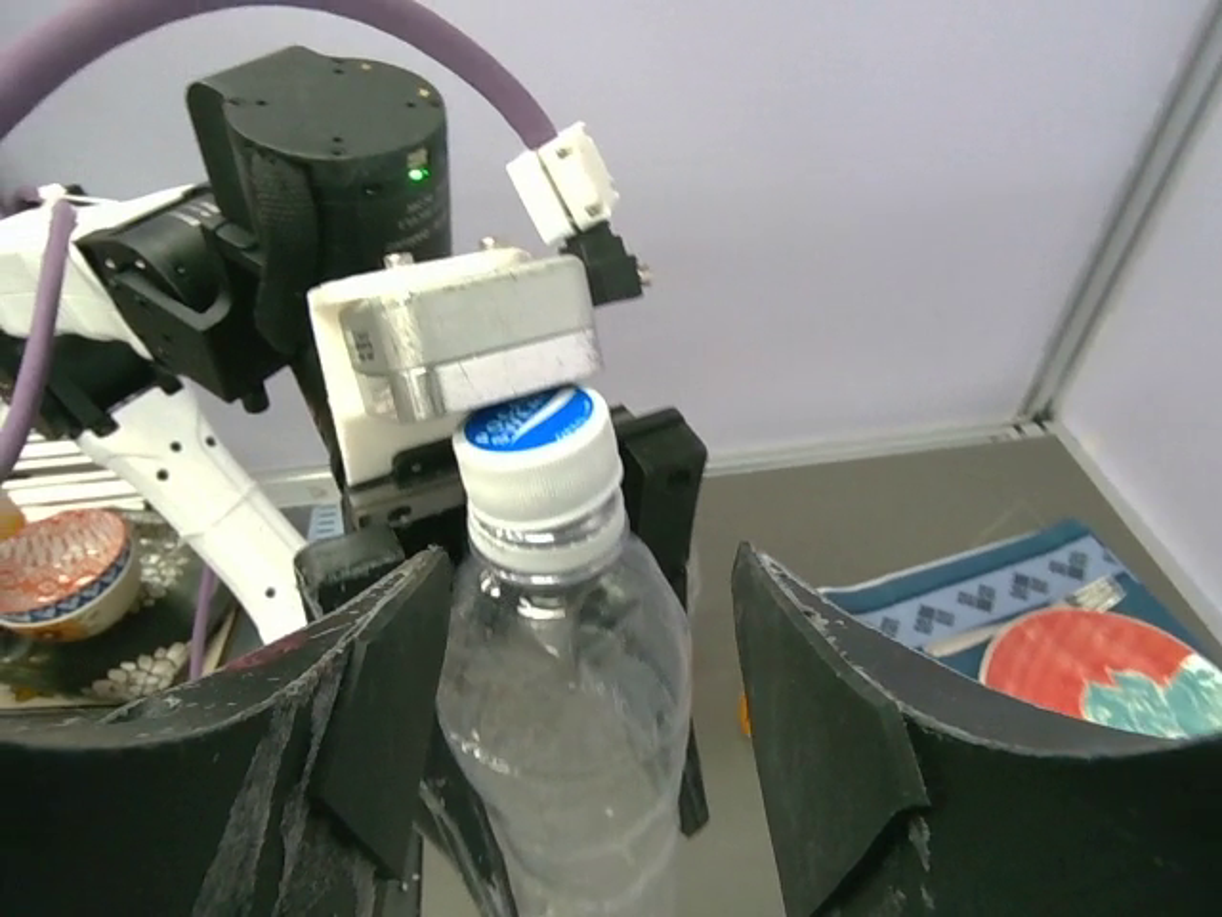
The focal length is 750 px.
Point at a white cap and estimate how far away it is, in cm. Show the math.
Location: (541, 467)
Opposite edges: (527, 397), (559, 572)
Span in the image = sqrt((559 - 527)^2 + (572 - 397)^2) = 178 px
Real span ≈ 3.3 cm
Depth = focal length * real span / span in the image = 750 * 3.3 / 178 = 13.9 cm
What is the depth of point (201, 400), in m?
0.754
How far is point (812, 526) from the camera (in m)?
0.768
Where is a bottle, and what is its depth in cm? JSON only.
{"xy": [566, 673], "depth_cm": 15.6}
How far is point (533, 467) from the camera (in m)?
0.129
